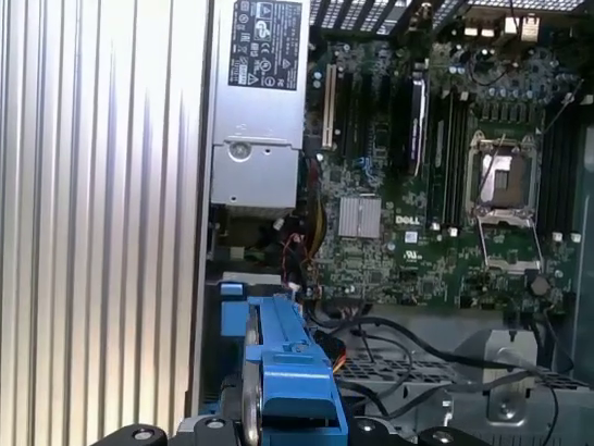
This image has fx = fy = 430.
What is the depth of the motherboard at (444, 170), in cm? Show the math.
True span: about 28.4 cm
Opposite edges: (438, 307), (451, 44)
Apparent span = sqrt((451 - 438)^2 + (307 - 44)^2) = 263 px
Depth = focal length * true span / apparent span = 430 * 28.4 / 263 = 46.4 cm
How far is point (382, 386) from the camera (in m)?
0.389
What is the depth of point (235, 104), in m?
0.309
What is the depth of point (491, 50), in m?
0.446
